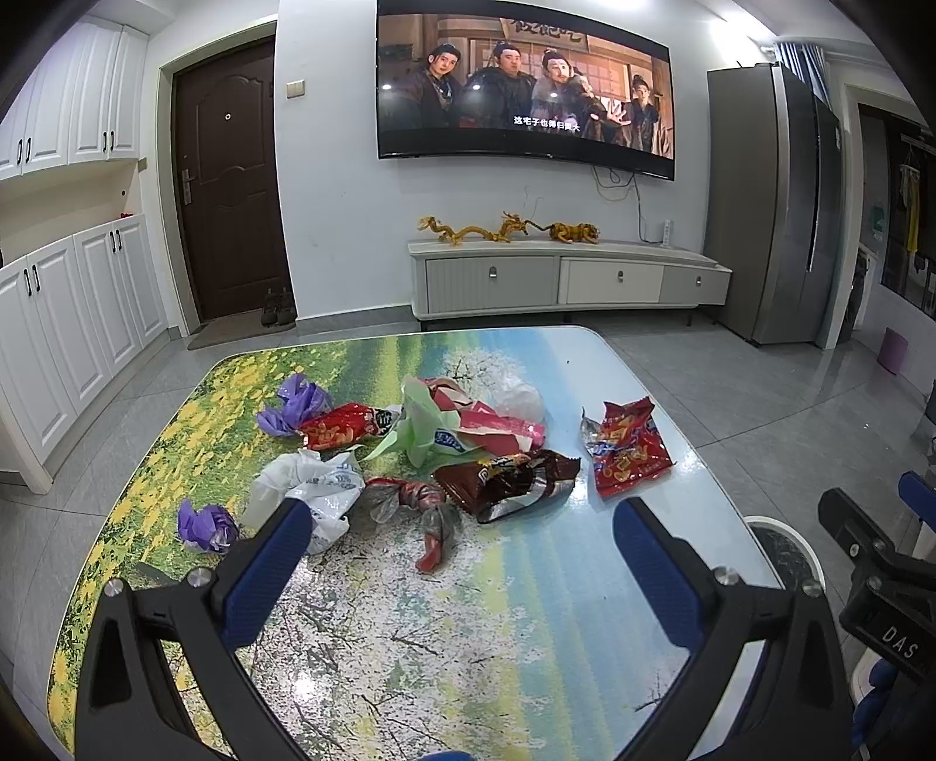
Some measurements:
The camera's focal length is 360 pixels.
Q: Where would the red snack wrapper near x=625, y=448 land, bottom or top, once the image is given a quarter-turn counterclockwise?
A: top
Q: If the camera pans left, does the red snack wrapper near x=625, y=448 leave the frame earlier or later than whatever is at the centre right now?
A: earlier
